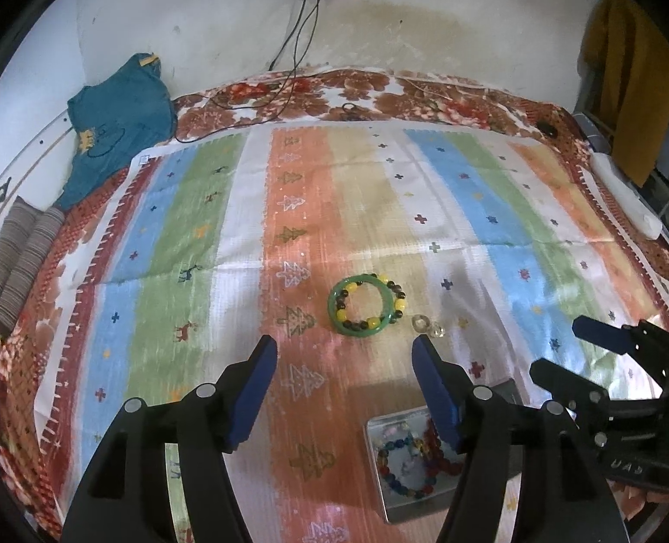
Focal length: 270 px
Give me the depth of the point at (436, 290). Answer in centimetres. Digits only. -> 30.0
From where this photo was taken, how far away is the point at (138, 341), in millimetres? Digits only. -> 253
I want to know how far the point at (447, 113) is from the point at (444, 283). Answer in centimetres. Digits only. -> 60.2
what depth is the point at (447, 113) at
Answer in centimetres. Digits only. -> 62.3
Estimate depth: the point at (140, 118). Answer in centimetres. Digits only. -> 49.6
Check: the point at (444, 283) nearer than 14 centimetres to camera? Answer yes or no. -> No.
